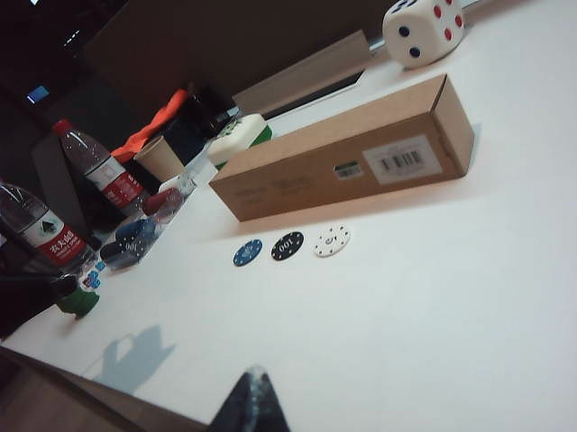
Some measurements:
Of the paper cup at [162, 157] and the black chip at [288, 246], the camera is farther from the paper cup.
